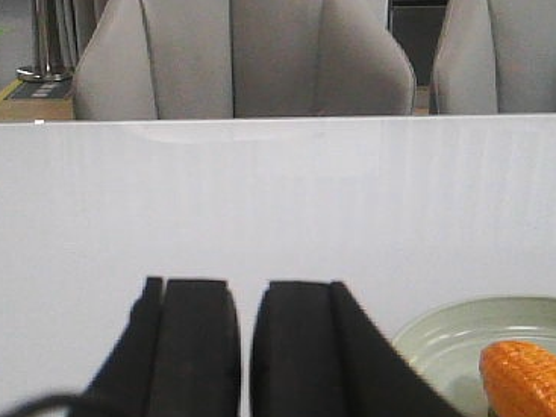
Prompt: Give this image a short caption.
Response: Gripper over a white table near a plate

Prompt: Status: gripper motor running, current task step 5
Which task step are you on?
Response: I'm on task step 5.

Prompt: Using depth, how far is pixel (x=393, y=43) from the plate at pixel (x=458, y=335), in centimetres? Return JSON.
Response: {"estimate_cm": 72.1}

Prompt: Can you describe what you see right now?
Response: I see my two dark gripper fingers over a shiny white table, with a bumpy orange object on a pale green plate at the lower right and grey upholstered seats behind the table.

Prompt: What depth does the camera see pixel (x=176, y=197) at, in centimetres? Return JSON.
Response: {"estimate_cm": 66.7}

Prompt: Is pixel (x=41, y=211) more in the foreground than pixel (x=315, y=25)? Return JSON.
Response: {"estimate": true}

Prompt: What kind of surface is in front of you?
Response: A glossy white tabletop

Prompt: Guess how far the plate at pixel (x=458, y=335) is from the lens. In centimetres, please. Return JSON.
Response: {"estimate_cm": 43.6}

